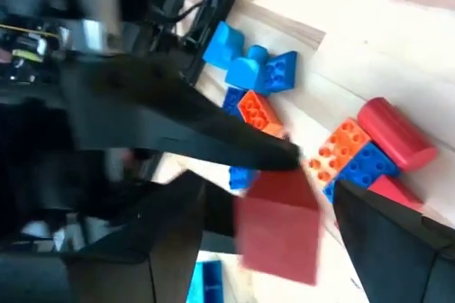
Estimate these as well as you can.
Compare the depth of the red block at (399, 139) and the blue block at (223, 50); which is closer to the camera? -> the red block
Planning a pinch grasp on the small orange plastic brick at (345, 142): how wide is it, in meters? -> 0.030 m
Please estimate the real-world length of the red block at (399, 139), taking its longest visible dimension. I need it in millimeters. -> 66 mm
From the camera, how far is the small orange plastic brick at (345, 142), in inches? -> 10.5 in
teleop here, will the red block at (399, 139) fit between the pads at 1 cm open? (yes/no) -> no
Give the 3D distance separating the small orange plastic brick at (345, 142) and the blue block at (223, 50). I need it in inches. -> 9.7 in
